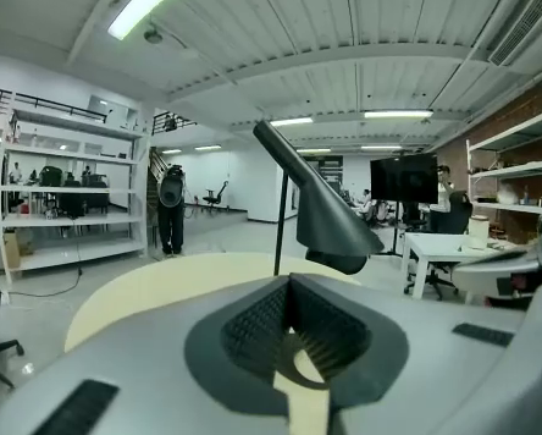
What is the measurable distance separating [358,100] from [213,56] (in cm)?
282.1

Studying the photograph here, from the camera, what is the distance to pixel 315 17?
1214 mm

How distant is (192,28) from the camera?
1421mm

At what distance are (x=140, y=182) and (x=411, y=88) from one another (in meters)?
4.973

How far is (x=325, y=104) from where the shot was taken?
3356mm

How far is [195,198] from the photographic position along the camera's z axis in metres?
6.196

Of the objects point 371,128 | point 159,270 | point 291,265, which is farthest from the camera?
point 371,128

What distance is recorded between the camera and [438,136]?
357.8 cm

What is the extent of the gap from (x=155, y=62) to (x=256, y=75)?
163.4 centimetres

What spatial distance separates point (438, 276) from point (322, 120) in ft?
12.774

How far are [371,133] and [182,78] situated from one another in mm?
4649

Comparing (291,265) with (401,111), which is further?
(401,111)

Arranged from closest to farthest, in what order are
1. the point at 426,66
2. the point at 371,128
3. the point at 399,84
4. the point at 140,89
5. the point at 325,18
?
the point at 325,18 → the point at 426,66 → the point at 399,84 → the point at 140,89 → the point at 371,128

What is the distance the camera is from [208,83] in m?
2.560

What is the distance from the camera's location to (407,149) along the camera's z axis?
169.15 inches

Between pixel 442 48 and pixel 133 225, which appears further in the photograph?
pixel 133 225

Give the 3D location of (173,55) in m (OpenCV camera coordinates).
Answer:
(-1.474, -2.219, 1.890)

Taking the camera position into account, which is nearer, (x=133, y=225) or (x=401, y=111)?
(x=401, y=111)

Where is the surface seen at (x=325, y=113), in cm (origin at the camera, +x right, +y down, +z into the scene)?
(126.6, -245.1, 378.3)

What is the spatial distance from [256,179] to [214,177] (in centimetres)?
147.7

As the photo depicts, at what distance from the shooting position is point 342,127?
430.5cm

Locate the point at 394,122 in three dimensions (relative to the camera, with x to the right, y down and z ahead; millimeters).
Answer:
(3092, -2286, 3604)

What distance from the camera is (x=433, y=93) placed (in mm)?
2116
